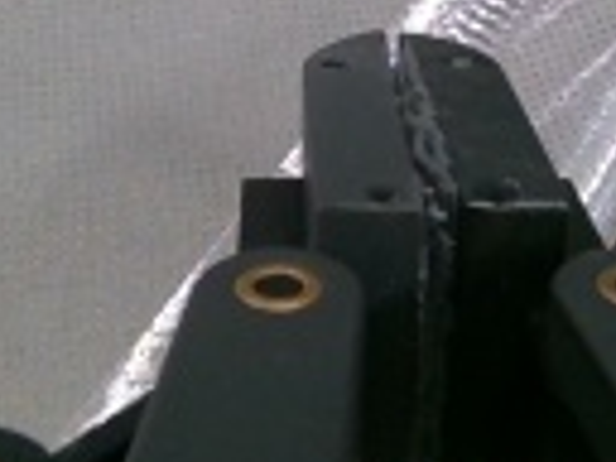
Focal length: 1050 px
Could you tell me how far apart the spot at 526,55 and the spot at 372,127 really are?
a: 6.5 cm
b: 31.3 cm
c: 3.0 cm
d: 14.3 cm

c

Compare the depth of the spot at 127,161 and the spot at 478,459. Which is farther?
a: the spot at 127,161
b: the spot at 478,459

a

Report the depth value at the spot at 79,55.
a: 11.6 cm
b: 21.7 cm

a

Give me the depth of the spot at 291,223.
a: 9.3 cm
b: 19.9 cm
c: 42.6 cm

a

